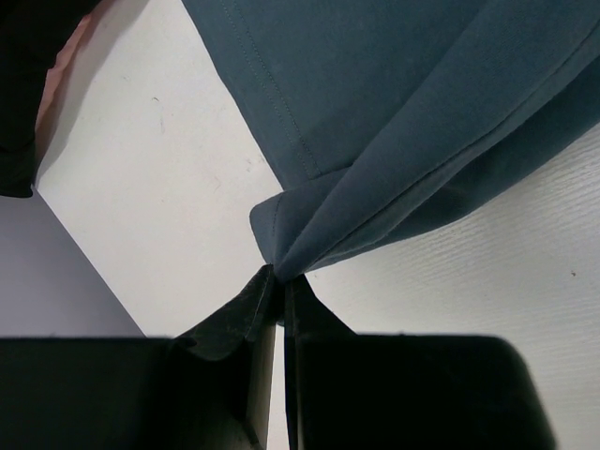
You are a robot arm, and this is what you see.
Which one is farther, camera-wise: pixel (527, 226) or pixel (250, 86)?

Pixel (250, 86).

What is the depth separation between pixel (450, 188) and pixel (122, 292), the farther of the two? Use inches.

7.3 inches.

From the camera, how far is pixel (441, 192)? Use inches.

6.5 inches.

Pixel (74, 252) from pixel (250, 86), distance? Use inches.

11.0 inches.

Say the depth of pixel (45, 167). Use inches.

12.7 inches.

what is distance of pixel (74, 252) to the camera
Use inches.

14.4 inches.

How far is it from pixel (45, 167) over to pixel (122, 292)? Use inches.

5.2 inches.

